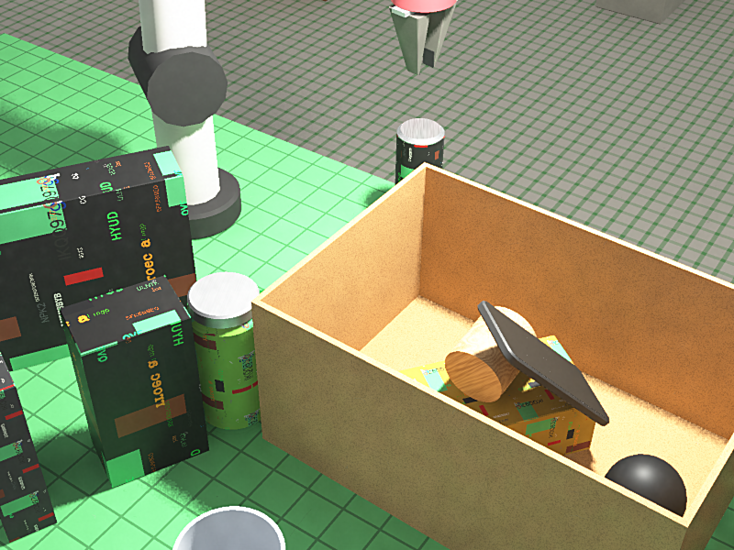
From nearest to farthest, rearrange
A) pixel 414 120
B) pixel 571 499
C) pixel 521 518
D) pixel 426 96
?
pixel 571 499 → pixel 521 518 → pixel 414 120 → pixel 426 96

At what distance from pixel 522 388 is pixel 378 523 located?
17.5 cm

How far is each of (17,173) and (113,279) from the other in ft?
1.226

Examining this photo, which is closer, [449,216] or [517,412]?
[517,412]

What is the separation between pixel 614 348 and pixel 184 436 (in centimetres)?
41.2

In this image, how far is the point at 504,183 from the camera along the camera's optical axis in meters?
2.497

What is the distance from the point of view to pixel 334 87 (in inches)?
112.60

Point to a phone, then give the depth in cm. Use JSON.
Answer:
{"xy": [542, 363], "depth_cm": 82.8}

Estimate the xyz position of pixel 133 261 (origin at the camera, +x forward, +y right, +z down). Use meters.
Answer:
(0.986, -0.228, -0.013)

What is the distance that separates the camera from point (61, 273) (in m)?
0.963

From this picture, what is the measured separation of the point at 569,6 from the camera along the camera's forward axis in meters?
3.279

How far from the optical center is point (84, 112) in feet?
4.586

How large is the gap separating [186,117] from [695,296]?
55.2 cm

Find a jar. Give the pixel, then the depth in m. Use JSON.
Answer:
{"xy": [226, 348], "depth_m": 0.879}

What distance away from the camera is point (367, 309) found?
1.010 meters

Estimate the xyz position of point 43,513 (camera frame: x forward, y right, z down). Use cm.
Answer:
(85.4, -27.3, 20.2)

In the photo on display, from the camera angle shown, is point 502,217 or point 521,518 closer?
point 521,518

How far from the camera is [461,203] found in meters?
0.991

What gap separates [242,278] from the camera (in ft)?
2.950
